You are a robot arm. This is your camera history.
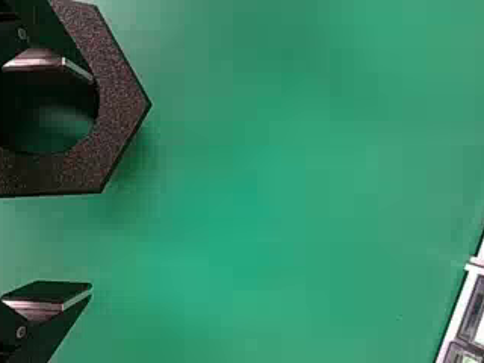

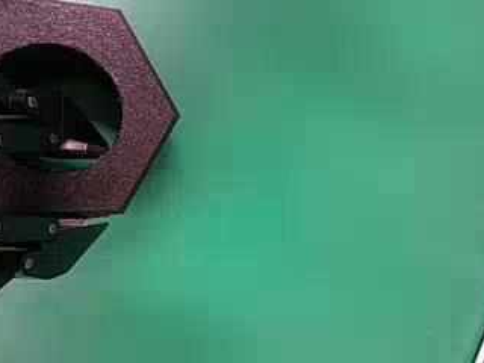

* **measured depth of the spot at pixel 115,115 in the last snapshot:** 0.242 meters
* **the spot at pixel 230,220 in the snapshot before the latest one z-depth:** 0.303 meters
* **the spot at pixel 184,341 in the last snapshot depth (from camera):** 0.277 meters
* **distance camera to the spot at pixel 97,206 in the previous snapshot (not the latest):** 0.276 meters
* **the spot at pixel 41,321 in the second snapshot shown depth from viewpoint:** 0.249 meters
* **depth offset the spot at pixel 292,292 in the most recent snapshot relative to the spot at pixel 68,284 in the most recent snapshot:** 0.040 meters
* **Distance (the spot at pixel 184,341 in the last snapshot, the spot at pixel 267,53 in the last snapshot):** 0.258 meters
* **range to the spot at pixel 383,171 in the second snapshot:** 0.306 meters
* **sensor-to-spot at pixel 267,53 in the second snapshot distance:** 0.285 meters
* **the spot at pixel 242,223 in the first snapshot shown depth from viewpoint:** 0.305 meters
